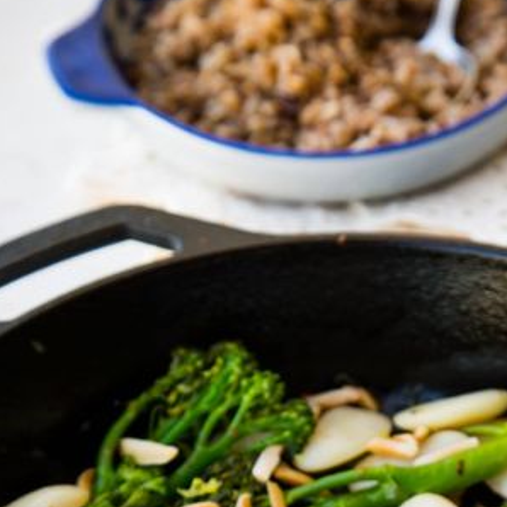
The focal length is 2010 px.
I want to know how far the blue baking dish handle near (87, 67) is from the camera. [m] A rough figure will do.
about 0.67 m

